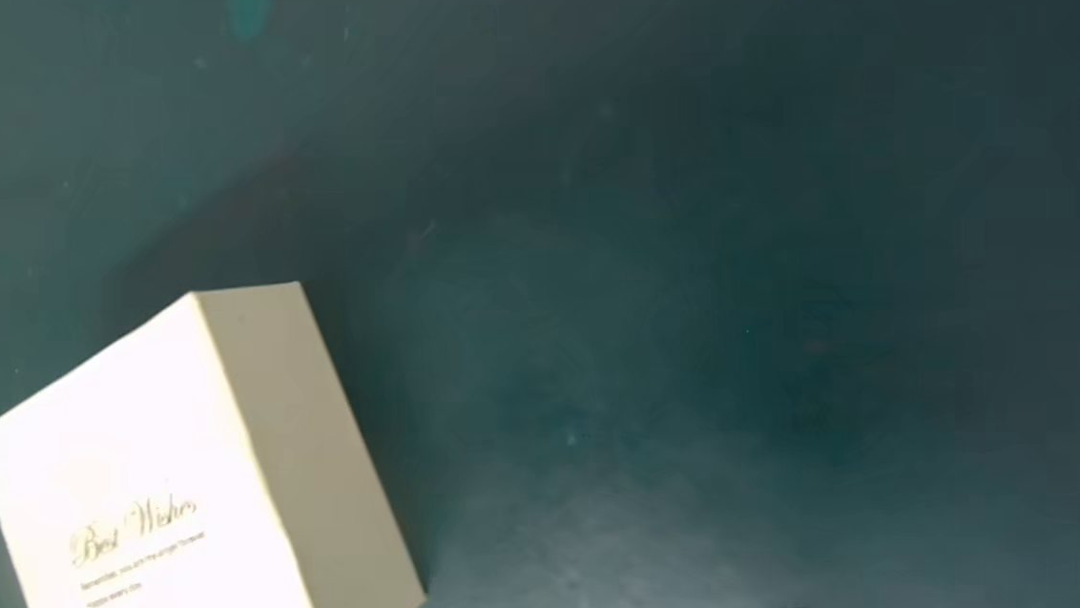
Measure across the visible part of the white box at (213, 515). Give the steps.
Physical size ≈ 9.0 cm
Edges: (24, 591), (368, 454)
Size in pixels = sqrt((368 - 24)^2 + (591 - 454)^2) = 370 px
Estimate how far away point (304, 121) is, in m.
0.165
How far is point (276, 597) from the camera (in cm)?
13.0
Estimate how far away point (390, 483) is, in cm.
16.2
